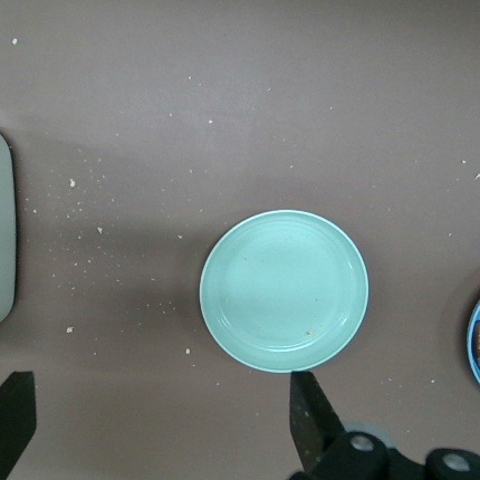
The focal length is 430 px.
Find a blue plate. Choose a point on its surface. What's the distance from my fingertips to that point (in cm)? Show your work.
Where the fingertips would meet: pixel (163, 380), depth ≈ 16.4 cm
Blue plate: pixel (285, 281), depth ≈ 52.2 cm
Forward = object depth - fingertip depth = 52.2 - 16.4 = 35.8 cm
Right of the fingertips ≈ 12.4 cm
Down from the fingertips ≈ 1.6 cm
Straight-line distance = √(forward² + right² + down²) = √(35.8² + 12.4² + 1.6²) = 37.9 cm
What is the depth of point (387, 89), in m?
0.50
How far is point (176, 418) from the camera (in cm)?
55.5
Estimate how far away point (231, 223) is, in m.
0.52
